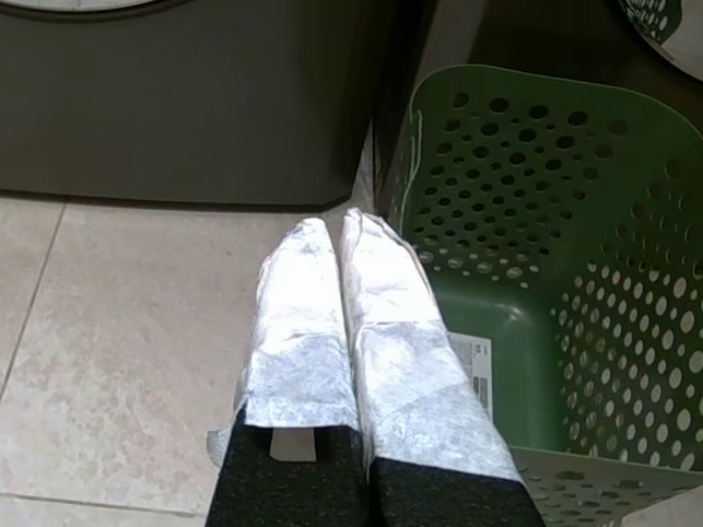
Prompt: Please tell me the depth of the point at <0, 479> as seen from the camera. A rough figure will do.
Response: about 67 cm

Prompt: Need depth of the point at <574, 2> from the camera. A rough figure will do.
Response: about 68 cm

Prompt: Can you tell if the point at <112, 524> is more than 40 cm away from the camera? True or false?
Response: true

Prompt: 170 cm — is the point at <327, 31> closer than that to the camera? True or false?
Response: true

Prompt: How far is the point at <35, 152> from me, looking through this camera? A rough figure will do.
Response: about 81 cm

